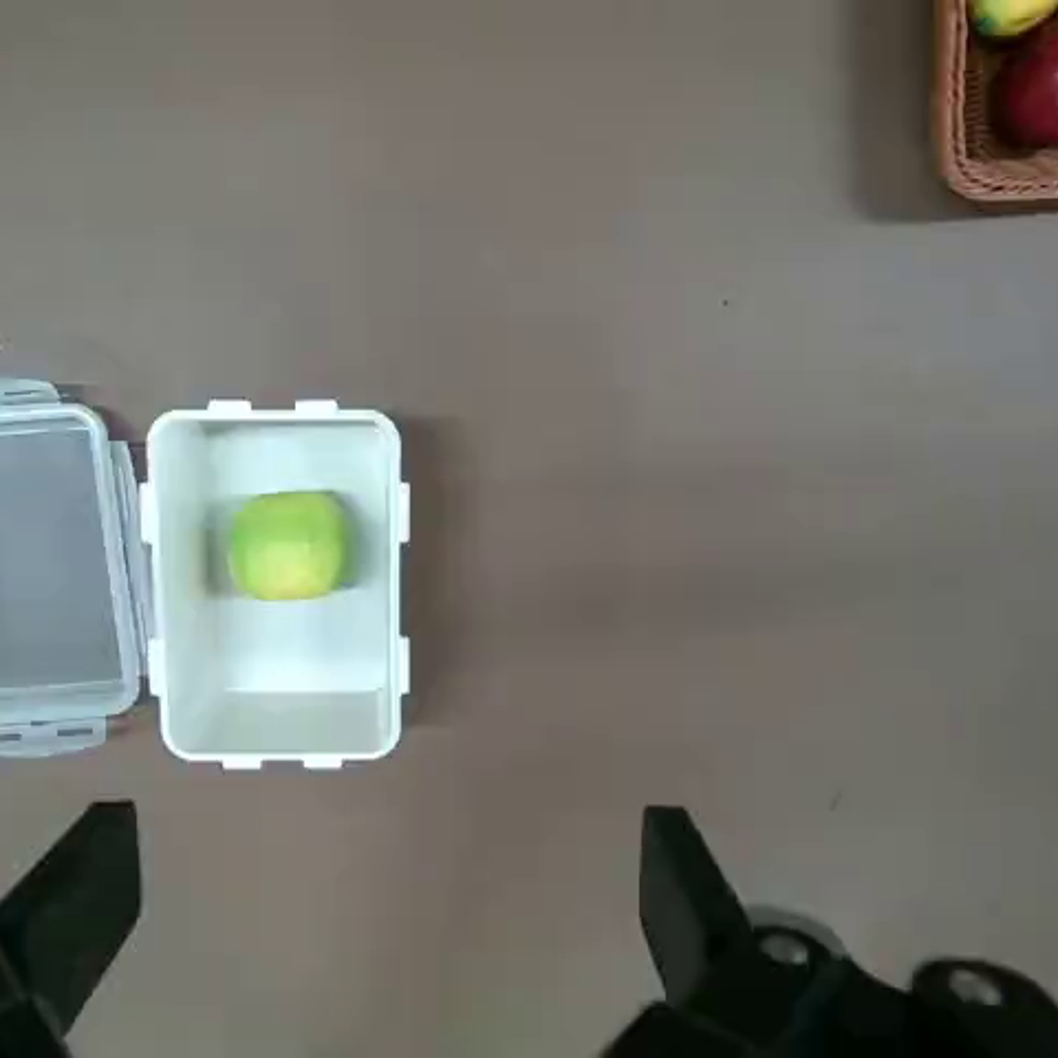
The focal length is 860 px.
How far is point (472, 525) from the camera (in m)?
0.622
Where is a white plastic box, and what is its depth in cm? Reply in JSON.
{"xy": [283, 728], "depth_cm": 57.7}
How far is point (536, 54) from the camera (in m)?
0.574
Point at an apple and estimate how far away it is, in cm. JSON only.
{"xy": [287, 545], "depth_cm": 52.1}
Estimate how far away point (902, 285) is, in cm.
60.6
